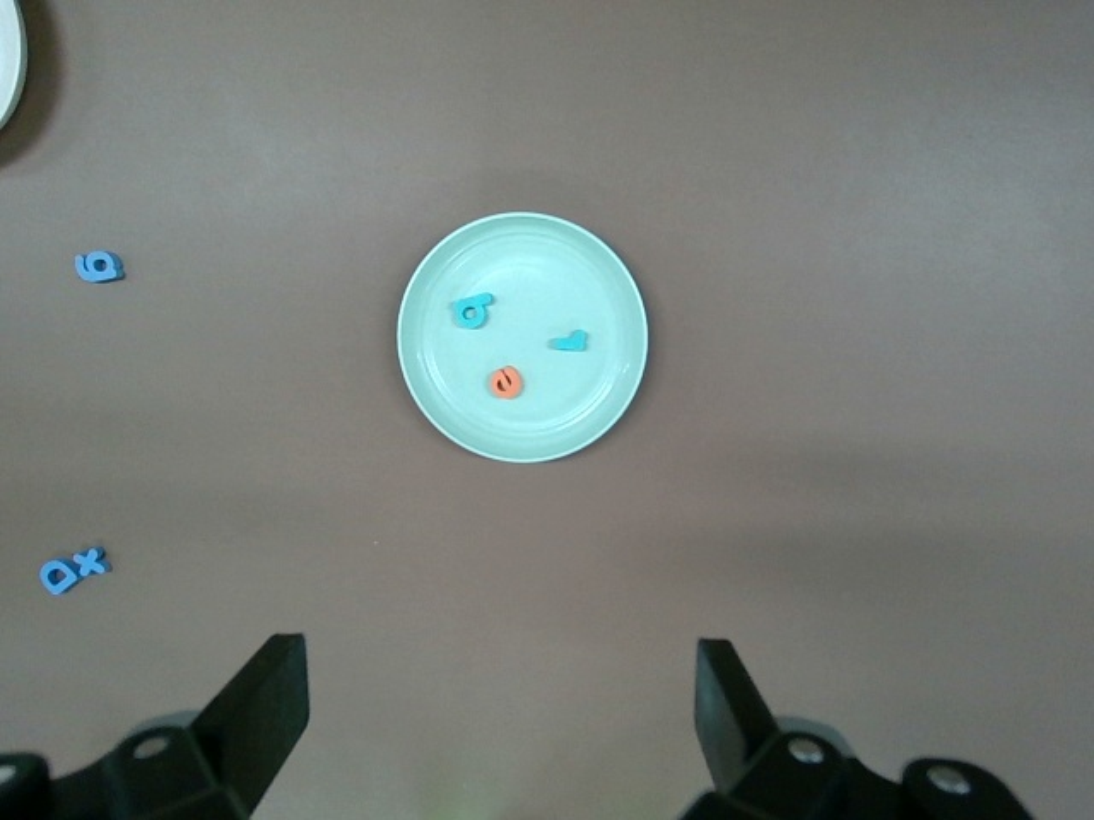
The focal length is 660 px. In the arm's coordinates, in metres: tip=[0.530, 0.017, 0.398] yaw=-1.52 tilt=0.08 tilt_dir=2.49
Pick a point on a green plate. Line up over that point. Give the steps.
Green plate: pixel (590, 274)
Spot straight below the gripper: (556, 402)
Offset right in the picture ≈ 0.027 m
Offset up in the picture ≈ 0.105 m
Picture right, in the arm's axes = (cos(yaw), sin(yaw)) = (cos(-1.52), sin(-1.52)) = (0.051, -0.999)
Picture up, in the arm's axes = (-sin(yaw), cos(yaw)) = (0.999, 0.051)
Move = offset right · picture right + offset up · picture up = 0.027 · (0.051, -0.999) + 0.105 · (0.999, 0.051) = (0.106, -0.022) m
Goal = tip + move = (0.530, 0.017) + (0.106, -0.022) = (0.636, -0.005) m
Distance to move = √(0.106² + (-0.022)²) = 0.108 m
Lined up already (within 0.02 m)? 0.108 ≥ 0.02, so no
